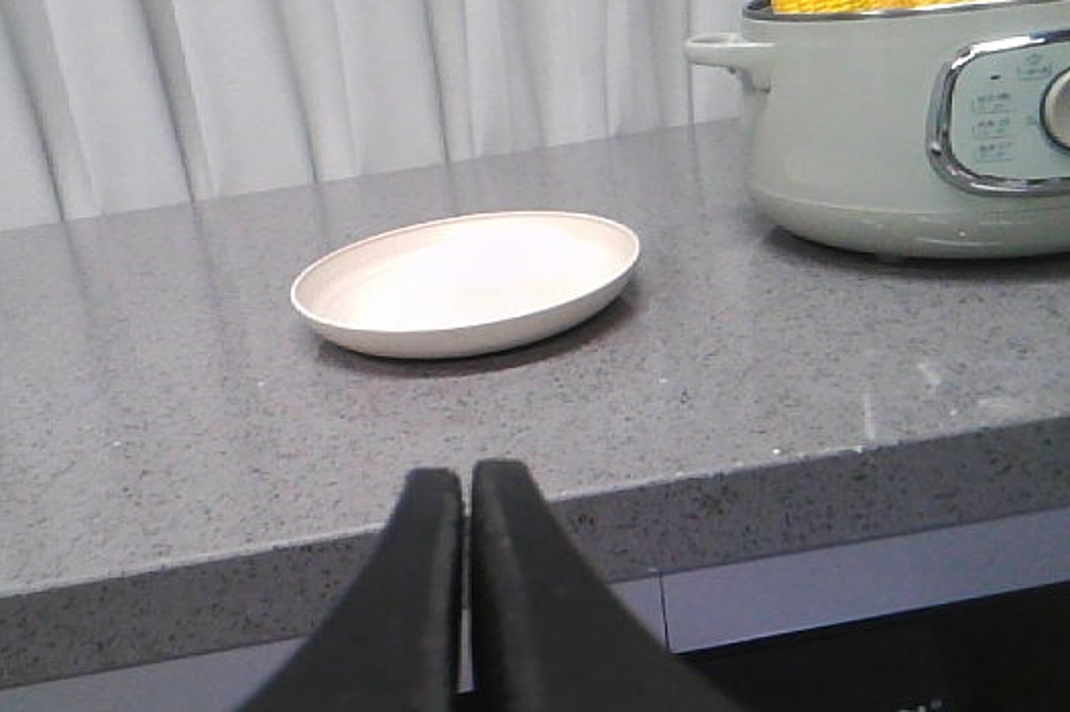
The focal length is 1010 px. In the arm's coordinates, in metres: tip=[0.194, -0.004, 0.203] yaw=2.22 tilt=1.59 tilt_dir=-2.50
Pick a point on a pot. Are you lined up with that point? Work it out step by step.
Pot: at (961, 129)
Going straight down, the gripper lands: below the image
Gap right in the image ~ 0.235 m
Gap up in the image ~ 0.366 m
Image right, in the arm's axes = (cos(yaw), sin(yaw)) = (cos(2.22), sin(2.22)) = (-0.605, 0.797)
Image up, in the arm's axes = (-sin(yaw), cos(yaw)) = (-0.797, -0.605)
Move = gap right * image right + gap up * image up = 0.235 * (-0.605, 0.797) + 0.366 * (-0.797, -0.605) = (-0.434, -0.034) m
Target = tip + move = (0.194, -0.004) + (-0.434, -0.034) = (-0.240, -0.038) m
Distance to move = sqrt((-0.434)**2 + (-0.034)**2) = 0.435 m
Lined up (within 0.02 m)? 0.435 >= 0.02, so no
